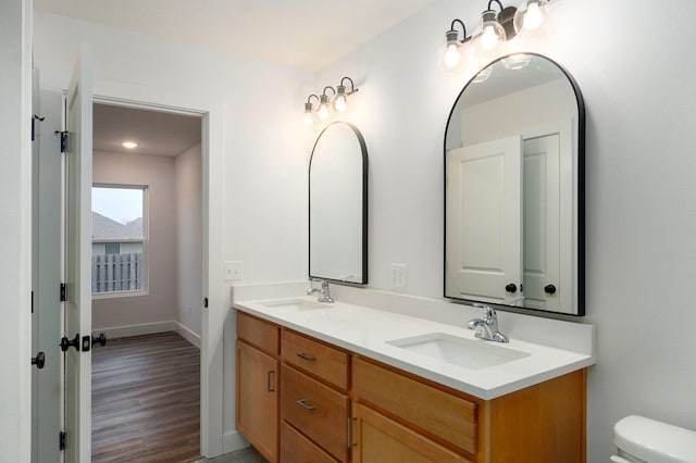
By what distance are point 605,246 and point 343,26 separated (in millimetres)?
1707

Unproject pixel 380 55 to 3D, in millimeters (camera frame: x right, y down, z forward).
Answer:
(181, -989, 2406)

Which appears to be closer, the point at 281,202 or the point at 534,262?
the point at 534,262

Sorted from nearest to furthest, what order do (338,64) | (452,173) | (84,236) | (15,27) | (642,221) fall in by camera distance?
(15,27) → (642,221) → (84,236) → (452,173) → (338,64)

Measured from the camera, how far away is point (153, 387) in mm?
3738

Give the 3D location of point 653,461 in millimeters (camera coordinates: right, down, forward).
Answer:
(780, 588, 1092)

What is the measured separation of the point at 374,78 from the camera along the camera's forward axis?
8.05ft

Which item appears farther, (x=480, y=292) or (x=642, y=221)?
(x=480, y=292)

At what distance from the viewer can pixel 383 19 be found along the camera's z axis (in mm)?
2232

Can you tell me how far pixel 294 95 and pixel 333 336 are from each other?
1.81m

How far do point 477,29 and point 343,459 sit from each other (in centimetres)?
186

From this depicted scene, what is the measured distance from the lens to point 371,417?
1.55m

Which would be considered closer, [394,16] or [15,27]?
[15,27]

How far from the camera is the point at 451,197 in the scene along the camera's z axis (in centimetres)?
194

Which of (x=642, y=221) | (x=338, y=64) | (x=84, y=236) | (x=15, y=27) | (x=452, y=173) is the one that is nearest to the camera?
(x=15, y=27)

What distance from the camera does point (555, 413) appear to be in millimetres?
1366

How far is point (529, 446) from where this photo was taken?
127 centimetres

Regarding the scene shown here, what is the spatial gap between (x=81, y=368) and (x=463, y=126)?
1.84 metres

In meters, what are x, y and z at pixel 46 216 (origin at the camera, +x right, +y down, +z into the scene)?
(-1.49, -0.07, 2.11)

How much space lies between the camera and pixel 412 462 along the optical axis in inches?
53.7

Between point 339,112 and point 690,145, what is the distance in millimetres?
1862

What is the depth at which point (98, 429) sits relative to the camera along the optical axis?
2.92m

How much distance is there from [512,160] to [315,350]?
114 cm
